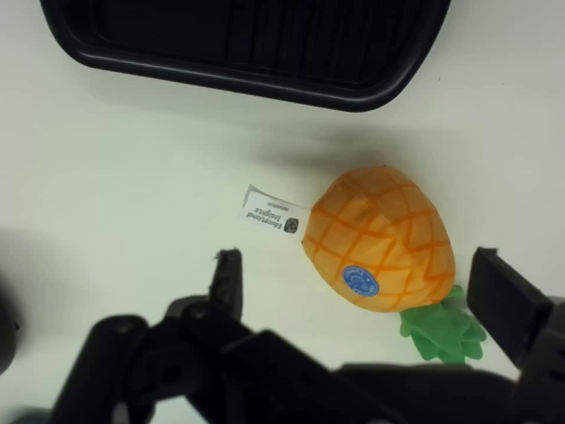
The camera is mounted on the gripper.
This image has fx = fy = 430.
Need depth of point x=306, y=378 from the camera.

8 cm

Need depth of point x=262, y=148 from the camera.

31 cm

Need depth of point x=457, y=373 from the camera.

10 cm

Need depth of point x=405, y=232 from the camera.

22 cm

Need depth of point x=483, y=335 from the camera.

29 cm

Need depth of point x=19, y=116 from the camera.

33 cm

